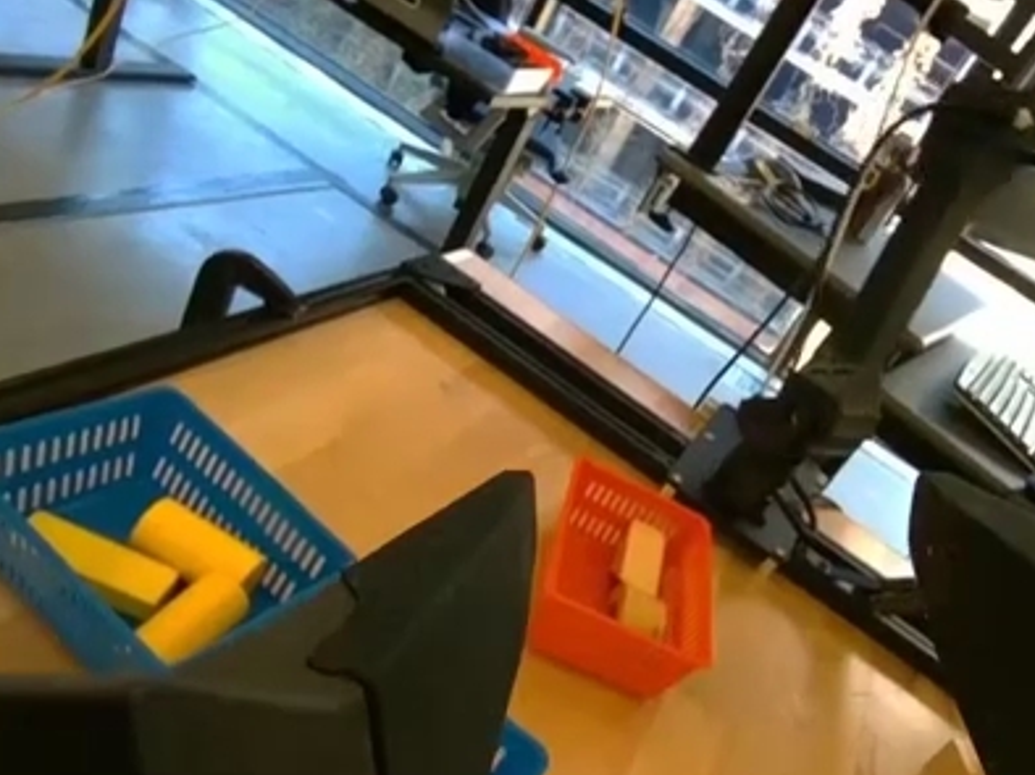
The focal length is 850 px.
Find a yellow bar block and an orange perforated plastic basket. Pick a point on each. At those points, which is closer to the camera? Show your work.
Yellow bar block: at (179, 537), depth ≈ 42.9 cm
Orange perforated plastic basket: at (576, 634), depth ≈ 50.6 cm
Compare the depths: 42.9 < 50.6
Answer: yellow bar block
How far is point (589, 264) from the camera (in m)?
3.351
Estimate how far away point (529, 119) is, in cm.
242.1
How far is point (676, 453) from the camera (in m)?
0.788
